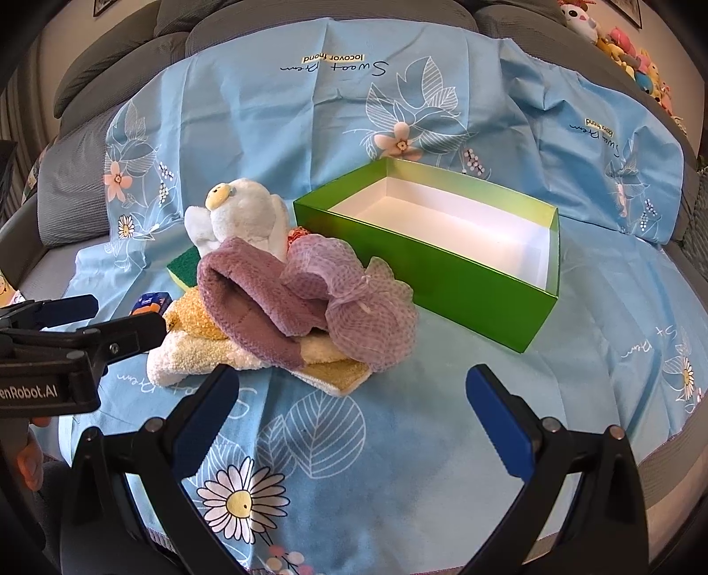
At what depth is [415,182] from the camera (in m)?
0.386

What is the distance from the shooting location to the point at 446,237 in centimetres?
34.0

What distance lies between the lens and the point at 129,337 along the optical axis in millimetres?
85

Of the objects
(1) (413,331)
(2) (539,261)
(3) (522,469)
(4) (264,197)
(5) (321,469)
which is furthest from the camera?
(2) (539,261)

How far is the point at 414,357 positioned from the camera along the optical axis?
21.5 centimetres

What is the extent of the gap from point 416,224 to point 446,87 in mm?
235

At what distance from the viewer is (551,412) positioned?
0.164 meters

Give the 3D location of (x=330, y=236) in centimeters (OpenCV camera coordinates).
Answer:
(-2.6, -5.3, 27.2)

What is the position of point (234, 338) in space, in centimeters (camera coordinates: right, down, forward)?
(-7.3, 3.0, 15.0)

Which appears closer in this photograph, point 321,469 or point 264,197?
point 321,469

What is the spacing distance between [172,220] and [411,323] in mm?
459

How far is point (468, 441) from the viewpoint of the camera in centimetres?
16.1

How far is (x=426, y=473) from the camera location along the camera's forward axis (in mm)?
148

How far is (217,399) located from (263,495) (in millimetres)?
112

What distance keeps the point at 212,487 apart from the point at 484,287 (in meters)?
0.257

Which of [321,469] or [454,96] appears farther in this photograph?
[454,96]

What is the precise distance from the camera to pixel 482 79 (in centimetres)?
29.9
